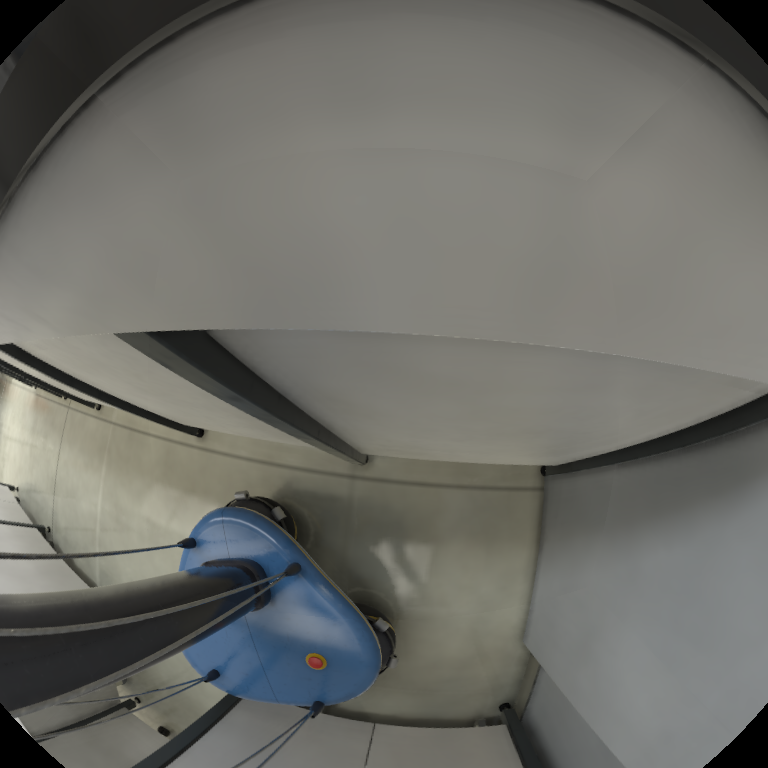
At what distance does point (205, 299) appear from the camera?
8.7 centimetres

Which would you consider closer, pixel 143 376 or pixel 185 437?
pixel 143 376

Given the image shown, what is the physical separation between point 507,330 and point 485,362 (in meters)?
0.086

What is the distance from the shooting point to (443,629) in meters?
0.657

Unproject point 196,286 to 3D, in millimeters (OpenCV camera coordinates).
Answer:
(-60, -31, 79)

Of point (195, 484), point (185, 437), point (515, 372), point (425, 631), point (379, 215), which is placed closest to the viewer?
point (379, 215)

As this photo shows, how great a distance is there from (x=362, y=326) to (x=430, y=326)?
0.87 inches

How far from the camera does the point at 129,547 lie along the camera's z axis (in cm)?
79.5

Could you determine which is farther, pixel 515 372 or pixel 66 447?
pixel 66 447

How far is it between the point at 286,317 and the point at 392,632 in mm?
805

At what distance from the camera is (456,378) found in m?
0.199

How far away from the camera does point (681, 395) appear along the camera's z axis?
0.550 feet

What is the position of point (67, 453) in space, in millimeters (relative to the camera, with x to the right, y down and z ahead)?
(-1766, 388, 973)

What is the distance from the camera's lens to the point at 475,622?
2.145 feet

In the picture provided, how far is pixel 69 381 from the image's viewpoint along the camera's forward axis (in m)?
0.404

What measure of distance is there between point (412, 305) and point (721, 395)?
0.314 meters

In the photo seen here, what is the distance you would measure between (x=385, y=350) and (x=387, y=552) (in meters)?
0.769

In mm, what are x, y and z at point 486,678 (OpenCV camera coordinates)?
(317, 910, 570)

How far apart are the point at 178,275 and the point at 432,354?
133 mm

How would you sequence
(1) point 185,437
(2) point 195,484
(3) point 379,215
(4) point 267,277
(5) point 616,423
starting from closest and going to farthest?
(3) point 379,215, (4) point 267,277, (5) point 616,423, (2) point 195,484, (1) point 185,437

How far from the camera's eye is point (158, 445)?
93.6 cm

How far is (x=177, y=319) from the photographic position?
0.101 metres

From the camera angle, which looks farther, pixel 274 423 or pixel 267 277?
pixel 274 423
